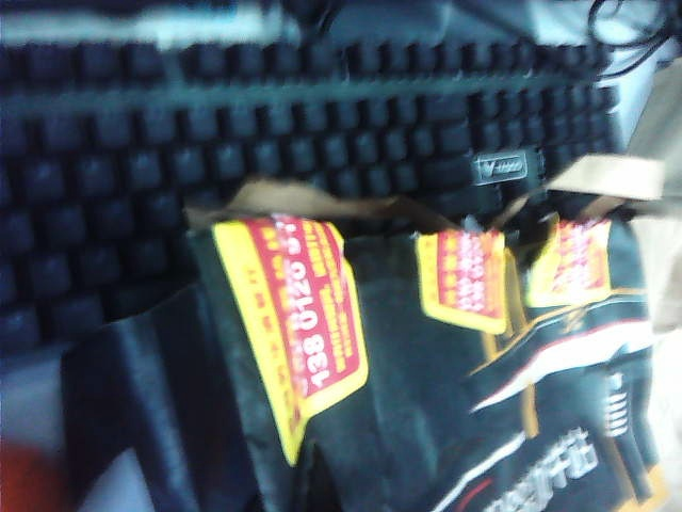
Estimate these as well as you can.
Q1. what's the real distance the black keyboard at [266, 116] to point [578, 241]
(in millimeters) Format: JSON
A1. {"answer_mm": 164}

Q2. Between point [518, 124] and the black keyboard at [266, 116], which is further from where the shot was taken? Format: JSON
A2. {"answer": "point [518, 124]"}

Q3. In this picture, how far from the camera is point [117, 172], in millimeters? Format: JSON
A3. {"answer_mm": 213}

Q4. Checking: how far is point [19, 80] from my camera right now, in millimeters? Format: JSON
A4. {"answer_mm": 199}

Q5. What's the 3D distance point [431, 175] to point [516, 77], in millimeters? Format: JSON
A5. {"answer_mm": 98}

